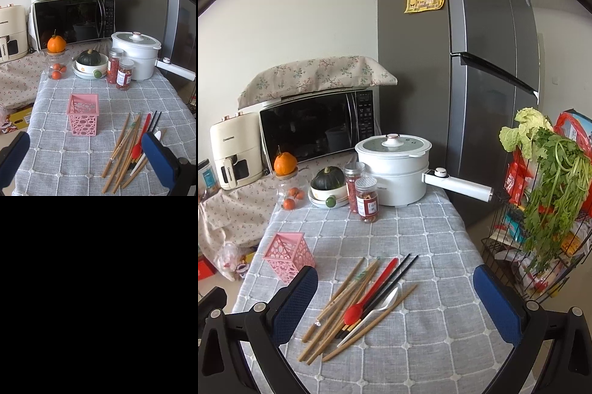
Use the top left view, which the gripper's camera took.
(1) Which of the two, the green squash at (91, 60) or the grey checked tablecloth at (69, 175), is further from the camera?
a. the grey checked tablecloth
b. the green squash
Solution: b. the green squash
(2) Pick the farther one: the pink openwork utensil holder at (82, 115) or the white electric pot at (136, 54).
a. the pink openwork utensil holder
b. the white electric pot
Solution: b. the white electric pot
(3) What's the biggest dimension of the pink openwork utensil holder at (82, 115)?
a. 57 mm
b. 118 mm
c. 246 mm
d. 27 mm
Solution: b. 118 mm
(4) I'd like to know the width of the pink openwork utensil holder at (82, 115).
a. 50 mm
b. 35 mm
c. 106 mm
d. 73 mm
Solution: d. 73 mm
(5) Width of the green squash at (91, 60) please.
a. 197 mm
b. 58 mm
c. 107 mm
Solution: c. 107 mm
